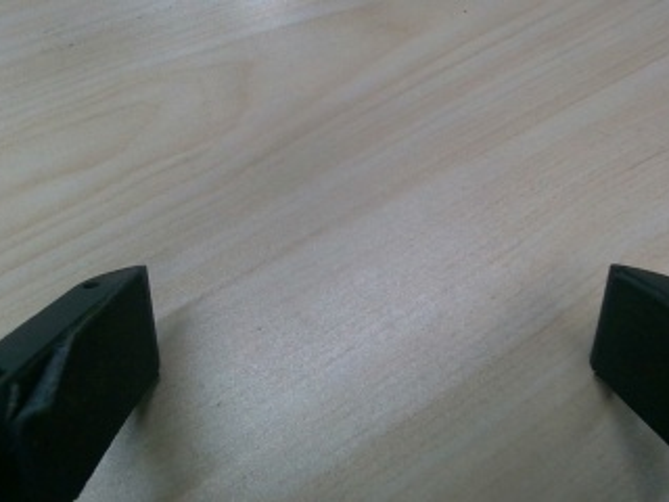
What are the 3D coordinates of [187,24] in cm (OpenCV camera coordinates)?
(-5.8, -8.9, 17.6)

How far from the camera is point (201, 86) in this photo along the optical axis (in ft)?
0.526

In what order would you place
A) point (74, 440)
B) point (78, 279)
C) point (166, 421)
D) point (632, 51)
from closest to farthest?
point (74, 440), point (166, 421), point (78, 279), point (632, 51)

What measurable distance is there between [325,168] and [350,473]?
0.088m

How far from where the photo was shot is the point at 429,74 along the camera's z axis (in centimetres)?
16.5

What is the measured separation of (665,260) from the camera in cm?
13.6

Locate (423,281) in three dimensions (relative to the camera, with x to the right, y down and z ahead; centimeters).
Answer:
(2.5, 0.9, 12.9)

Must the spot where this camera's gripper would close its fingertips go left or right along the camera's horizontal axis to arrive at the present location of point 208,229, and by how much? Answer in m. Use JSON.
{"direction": "left", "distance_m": 0.046}

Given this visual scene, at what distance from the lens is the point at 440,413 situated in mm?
115

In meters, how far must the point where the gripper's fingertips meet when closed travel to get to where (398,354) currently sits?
0.024

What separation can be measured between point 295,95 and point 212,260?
0.068 meters

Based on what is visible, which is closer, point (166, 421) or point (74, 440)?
point (74, 440)

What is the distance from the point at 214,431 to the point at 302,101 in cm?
10.9

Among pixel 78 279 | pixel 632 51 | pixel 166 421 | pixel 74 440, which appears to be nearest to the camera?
pixel 74 440

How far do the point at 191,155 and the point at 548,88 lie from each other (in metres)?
0.128

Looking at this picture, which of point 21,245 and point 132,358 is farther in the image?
point 21,245

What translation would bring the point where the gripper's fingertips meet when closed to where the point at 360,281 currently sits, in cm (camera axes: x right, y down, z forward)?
(-0.1, 0.1, 1.5)

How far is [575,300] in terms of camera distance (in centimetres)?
12.7

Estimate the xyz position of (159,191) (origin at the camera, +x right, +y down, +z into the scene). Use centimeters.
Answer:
(-5.4, -1.9, 14.0)

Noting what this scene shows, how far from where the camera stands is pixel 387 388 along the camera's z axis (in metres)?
0.118

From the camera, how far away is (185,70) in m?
0.164

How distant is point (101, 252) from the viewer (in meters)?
0.133

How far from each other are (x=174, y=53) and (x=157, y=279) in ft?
0.299

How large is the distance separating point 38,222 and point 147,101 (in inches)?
2.13

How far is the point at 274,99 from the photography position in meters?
0.158

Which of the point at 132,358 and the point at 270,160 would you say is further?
the point at 270,160

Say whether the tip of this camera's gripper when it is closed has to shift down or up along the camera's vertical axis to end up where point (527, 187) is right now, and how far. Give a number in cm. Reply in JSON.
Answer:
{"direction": "up", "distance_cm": 2.8}
